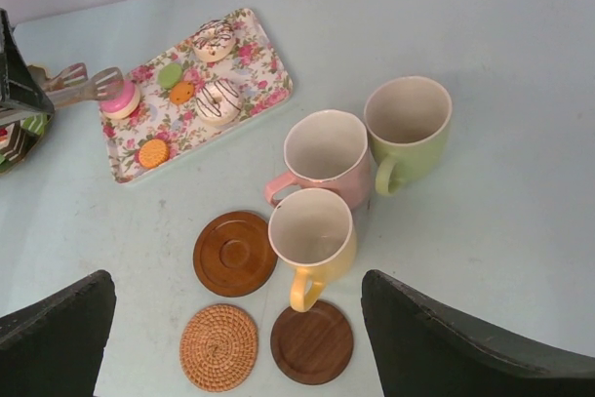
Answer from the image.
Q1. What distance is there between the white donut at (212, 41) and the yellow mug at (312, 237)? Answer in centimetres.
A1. 36.4

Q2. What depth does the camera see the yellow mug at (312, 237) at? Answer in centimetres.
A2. 46.5

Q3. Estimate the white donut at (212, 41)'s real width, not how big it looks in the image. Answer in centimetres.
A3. 6.7

